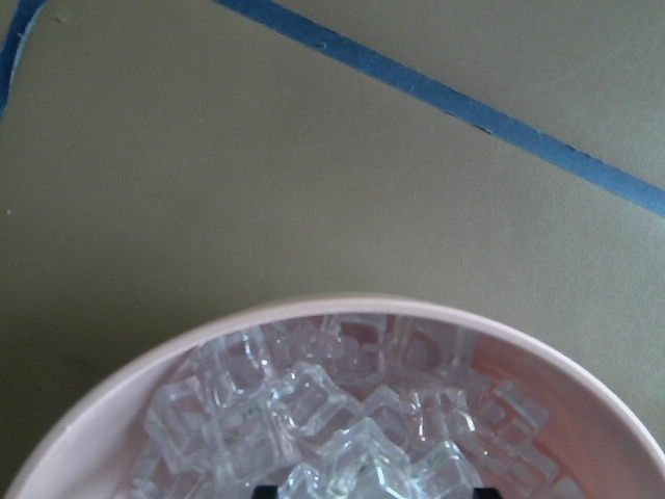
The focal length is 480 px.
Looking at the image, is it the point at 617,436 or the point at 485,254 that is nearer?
the point at 617,436

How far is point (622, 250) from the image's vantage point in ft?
0.717

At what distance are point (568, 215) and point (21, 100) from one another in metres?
0.241

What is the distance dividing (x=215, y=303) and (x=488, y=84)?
0.152 metres

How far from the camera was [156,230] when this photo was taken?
21.0cm

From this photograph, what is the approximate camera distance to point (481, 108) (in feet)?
0.678

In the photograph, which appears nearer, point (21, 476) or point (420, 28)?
point (21, 476)

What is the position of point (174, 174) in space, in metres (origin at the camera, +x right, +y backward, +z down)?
(-0.069, -0.206, -0.032)

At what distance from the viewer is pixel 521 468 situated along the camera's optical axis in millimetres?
177

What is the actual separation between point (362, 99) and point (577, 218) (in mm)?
110

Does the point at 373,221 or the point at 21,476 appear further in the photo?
the point at 373,221

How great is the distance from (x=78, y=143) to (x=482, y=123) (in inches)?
6.79

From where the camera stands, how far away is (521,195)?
21.3cm

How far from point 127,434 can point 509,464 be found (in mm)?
139

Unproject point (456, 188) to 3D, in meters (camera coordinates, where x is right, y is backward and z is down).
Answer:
(0.054, -0.212, -0.026)

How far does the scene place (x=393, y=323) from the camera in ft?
0.542

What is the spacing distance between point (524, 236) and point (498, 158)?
37 mm

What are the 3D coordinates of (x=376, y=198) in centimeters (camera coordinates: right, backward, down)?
(1.9, -21.1, -2.2)

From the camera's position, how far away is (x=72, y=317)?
0.213 metres

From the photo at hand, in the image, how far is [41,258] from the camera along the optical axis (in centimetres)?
20.9

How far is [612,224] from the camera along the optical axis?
0.711 feet
